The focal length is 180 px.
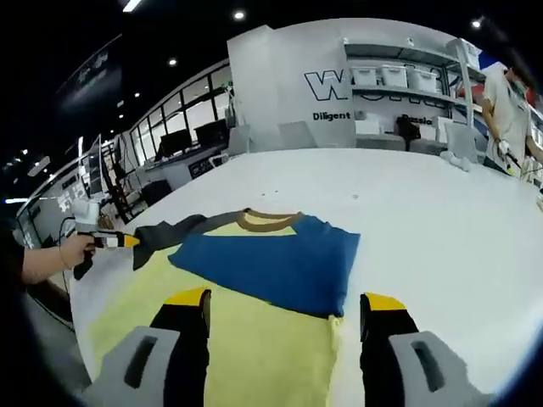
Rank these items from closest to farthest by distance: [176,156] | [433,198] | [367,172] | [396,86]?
[433,198], [367,172], [396,86], [176,156]

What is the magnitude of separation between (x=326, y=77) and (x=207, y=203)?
8.001 feet

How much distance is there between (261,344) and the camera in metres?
0.144

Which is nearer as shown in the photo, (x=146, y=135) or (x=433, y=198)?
(x=433, y=198)

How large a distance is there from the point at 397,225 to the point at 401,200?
4.11 inches

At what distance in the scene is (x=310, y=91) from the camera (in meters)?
2.061

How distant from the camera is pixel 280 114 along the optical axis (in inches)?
90.73

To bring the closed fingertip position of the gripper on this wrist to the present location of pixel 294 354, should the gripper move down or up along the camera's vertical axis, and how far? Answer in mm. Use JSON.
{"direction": "down", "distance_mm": 81}

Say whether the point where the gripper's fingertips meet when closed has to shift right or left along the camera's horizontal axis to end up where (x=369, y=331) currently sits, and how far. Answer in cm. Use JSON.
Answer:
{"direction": "right", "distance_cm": 3.3}

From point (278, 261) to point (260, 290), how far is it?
53 mm

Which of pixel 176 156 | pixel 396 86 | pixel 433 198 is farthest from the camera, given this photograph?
pixel 176 156

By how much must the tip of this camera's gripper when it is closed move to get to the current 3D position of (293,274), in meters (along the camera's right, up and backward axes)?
(0.004, -0.025, -0.092)

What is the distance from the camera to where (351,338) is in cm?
13.3

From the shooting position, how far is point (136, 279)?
237 millimetres

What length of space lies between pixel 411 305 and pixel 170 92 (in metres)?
4.992

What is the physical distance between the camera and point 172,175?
6.571ft

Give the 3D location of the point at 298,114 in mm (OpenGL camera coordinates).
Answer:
(240, 1400, -2277)

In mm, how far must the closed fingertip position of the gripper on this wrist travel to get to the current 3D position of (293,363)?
86

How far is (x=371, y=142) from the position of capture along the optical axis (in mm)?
1795

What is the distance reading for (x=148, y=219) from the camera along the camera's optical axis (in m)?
0.478

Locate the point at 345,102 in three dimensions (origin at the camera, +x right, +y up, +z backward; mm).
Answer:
(872, 1490, -1982)

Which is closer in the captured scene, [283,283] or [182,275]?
[283,283]

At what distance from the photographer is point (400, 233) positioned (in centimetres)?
24.9

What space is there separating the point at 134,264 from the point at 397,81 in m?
2.259

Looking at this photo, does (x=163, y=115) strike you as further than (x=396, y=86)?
Yes

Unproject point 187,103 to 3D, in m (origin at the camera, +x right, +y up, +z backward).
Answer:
(-2.179, 2.500, -3.152)

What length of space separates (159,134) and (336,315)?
5.555m
